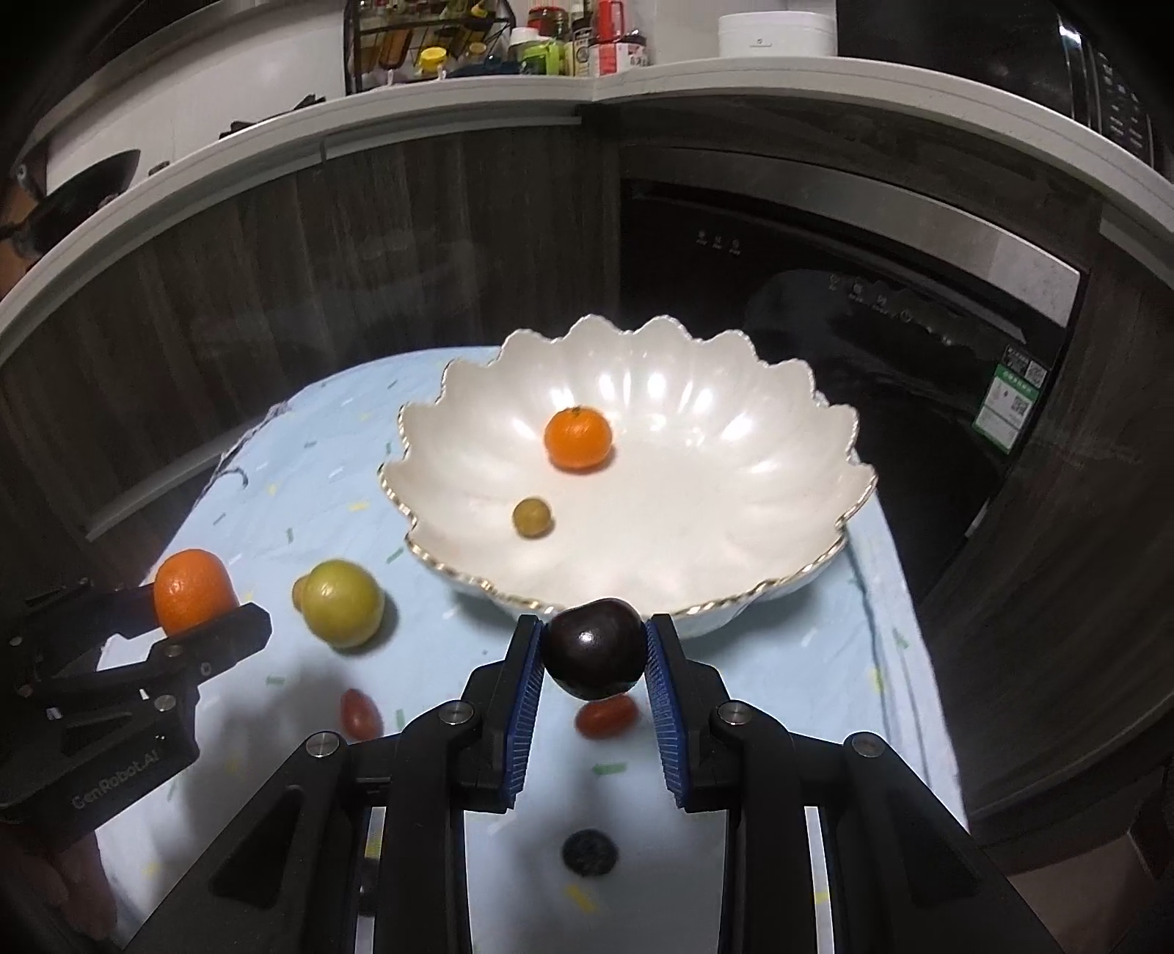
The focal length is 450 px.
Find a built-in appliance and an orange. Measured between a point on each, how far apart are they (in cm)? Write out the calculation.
Built-in appliance: pixel (923, 316), depth ≈ 28.5 cm
Orange: pixel (577, 439), depth ≈ 29.1 cm
Difference in the image plane ≈ 31.8 cm
Depth difference = 29.1 − 28.5 = 0.6 cm
Straight-line distance = √(difference in the image plane² + depth difference²) = √(31.8² + 0.6²) = 31.8 cm
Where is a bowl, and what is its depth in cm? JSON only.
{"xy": [727, 492], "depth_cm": 28.9}
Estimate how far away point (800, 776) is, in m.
0.06
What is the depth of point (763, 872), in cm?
3.9
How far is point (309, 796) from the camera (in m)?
0.05
